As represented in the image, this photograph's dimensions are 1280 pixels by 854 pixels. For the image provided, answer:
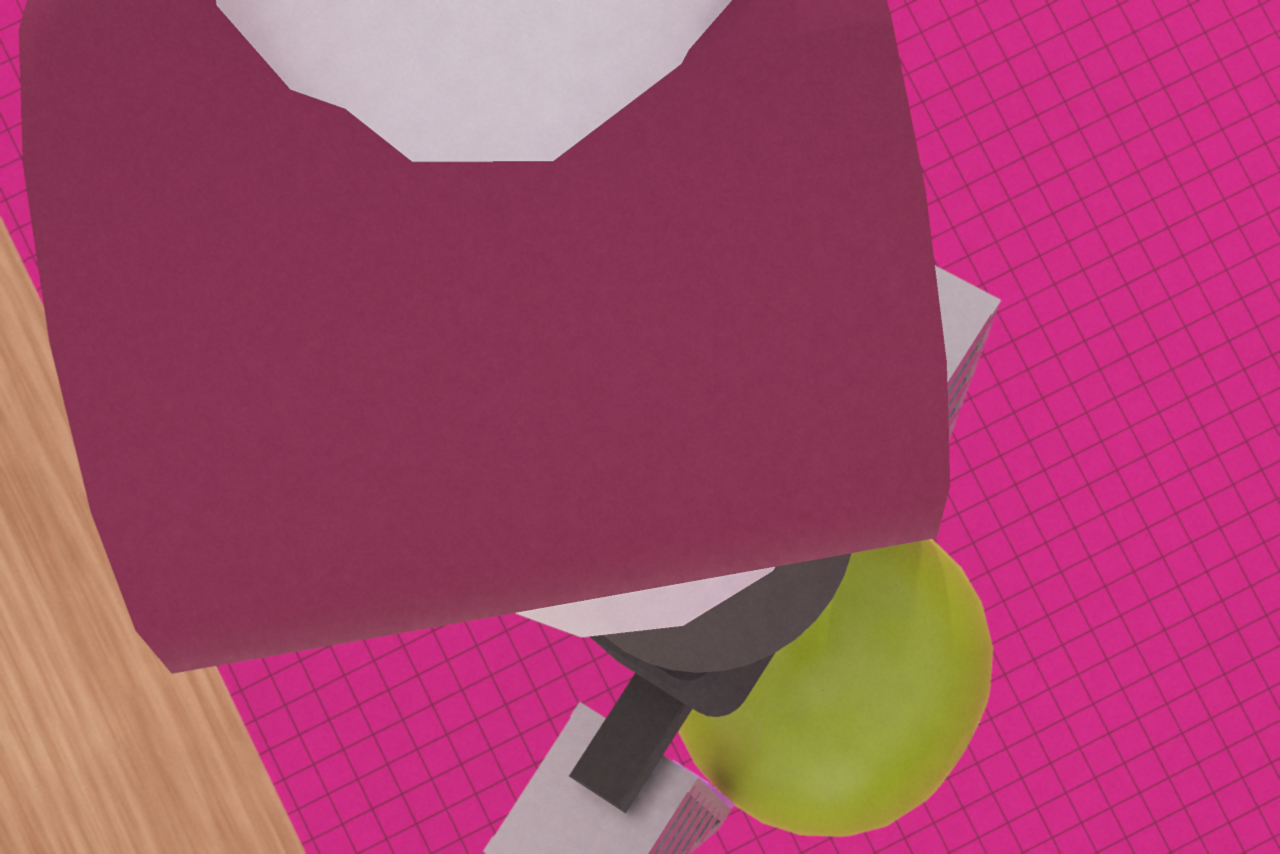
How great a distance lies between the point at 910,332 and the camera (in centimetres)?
29.6

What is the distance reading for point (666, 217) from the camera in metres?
0.290

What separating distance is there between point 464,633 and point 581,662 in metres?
0.040

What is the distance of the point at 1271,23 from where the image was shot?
843 millimetres

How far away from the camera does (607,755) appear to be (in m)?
0.486

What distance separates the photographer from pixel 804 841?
808 mm

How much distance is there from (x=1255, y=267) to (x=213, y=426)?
0.600m

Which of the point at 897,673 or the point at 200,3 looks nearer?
the point at 200,3

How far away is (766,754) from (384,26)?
11.26 inches

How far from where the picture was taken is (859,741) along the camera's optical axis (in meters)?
0.533

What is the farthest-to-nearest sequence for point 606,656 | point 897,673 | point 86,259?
point 606,656
point 897,673
point 86,259

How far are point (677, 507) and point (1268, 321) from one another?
56.3 cm

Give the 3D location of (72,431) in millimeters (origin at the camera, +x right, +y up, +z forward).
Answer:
(-67, -1, 292)

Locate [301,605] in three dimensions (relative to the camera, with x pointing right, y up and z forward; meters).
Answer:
(-0.043, -0.023, 0.312)

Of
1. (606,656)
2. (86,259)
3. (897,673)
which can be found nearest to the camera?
(86,259)

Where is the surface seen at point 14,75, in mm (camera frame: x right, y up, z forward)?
(-212, 119, 838)

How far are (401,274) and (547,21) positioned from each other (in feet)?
0.112

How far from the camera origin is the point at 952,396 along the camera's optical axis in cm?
51.3

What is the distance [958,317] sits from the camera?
503 millimetres

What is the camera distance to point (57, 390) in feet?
5.804

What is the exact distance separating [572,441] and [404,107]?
0.045 metres

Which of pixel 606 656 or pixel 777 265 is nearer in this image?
pixel 777 265
